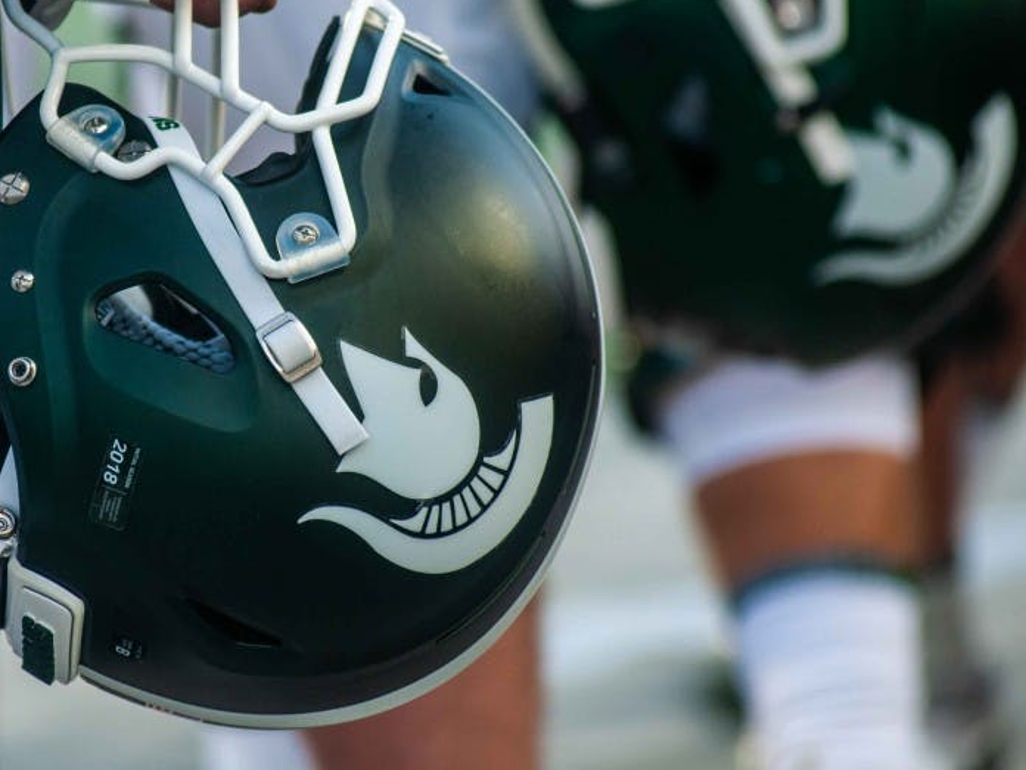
Q1. Is the green helmet shell @ [230, 437]'s width bigger than 0.1 m? (Y/N)
A1. Y

Q2. Edge to edge, how wide is the spartan helmet logo @ [435, 465] in m? A rough figure will do.
A2. ~0.1 m

Q3. What depth would a depth sensor at the camera report for the helmet ear hole @ [165, 325] in m? A rough figure will do.
A3. ~1.3 m

Q4. depth from camera for the green helmet shell @ [230, 437]
Answer in m. A rough figure will do.
A4. ~1.3 m

